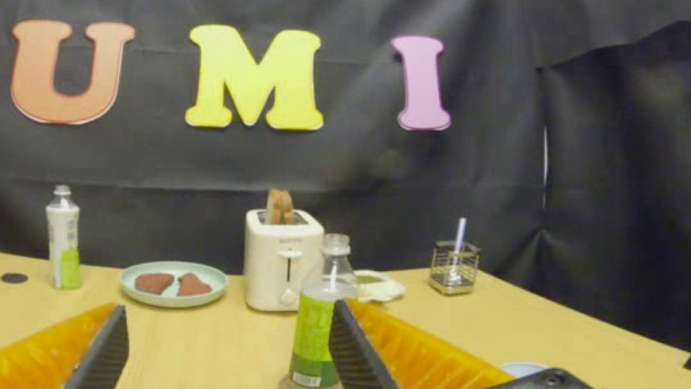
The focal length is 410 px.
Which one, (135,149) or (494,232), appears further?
(494,232)

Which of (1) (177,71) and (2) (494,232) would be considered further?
(2) (494,232)

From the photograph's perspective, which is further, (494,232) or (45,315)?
(494,232)

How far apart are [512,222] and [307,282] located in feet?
3.14

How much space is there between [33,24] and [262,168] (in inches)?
26.92

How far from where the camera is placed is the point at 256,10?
880 mm

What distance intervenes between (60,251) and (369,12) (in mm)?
962

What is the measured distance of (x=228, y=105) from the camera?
34.50 inches

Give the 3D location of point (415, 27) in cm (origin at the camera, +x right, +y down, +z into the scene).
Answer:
(21.7, -51.3, 104.9)

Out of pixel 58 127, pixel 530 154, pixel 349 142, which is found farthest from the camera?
pixel 530 154

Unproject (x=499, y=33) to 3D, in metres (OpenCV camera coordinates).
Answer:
(0.528, -0.551, 1.164)

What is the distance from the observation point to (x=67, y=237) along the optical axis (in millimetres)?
567

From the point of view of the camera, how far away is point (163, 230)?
33.00 inches

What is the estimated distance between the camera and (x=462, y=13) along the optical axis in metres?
1.09

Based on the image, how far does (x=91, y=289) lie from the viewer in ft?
2.01

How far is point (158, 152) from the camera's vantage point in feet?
2.70

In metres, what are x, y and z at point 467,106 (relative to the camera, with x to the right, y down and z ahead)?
(0.361, -0.270, 1.124)

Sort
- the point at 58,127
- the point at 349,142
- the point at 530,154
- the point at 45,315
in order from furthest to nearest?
the point at 530,154 → the point at 349,142 → the point at 58,127 → the point at 45,315

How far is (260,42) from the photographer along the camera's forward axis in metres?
0.89

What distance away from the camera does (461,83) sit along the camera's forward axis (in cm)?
110.7

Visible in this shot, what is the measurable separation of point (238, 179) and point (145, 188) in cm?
20.9

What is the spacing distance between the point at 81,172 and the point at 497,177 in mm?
1098

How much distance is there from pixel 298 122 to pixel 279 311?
50.3 cm
